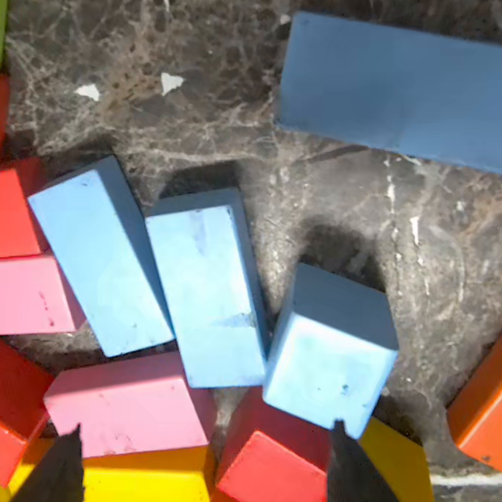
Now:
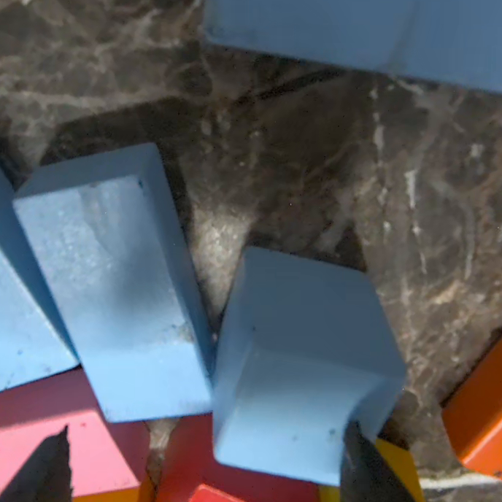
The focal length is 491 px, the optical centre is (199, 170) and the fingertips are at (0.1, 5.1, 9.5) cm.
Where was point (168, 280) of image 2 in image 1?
[242, 283]
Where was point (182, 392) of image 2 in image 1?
[245, 367]
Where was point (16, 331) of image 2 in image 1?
[134, 310]
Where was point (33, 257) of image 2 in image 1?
[153, 258]
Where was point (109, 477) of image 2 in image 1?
[185, 435]
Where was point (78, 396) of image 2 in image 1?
[171, 365]
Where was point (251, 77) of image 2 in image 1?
[304, 148]
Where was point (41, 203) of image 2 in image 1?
[162, 221]
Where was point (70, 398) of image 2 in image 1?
[165, 365]
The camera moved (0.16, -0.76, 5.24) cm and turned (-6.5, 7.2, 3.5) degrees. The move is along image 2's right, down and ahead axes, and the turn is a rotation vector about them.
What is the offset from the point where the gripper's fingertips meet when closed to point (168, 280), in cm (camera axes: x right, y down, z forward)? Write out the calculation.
Same point in image 1: (242, 283)
Lens distortion: small, but non-square pixels can throw off triangulation
Depth ≈ 10.2 cm
Right of the camera ≈ -0.7 cm
Down from the camera ≈ 2.1 cm
From the fingertips = (right, down, depth) - fingertips = (-0.7, 2.1, 10.2) - (0.1, 5.1, 9.5) = (-0.8, -3.0, 0.7) cm
Between the fingers? no
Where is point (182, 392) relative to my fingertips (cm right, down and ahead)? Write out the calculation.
Same point in image 1: (245, 367)
Lens distortion: small
Without the rotation = (245, 367) rotated by (6.5, -7.2, -3.5) degrees = (192, 303)
Disparity in y = 303 - 392 = -89 px
Pixels from centre = 303 - 170 = 133 px
Depth = (focal length × move down - pixels from centre × move ahead) / disparity = (491 × (-0.76) - 133 × 5.24) / (-89) = (-373.16 - 696.92) / (-89) = -1070.08 / (-89) = 12.0 cm
Right of the camera ≈ -0.4 cm
Down from the camera ≈ 5.0 cm
From the fingertips = (right, down, depth) - fingertips = (-0.4, 5.0, 12.0) - (0.1, 5.1, 9.5) = (-0.5, -0.1, 2.5) cm
Between the fingers? no
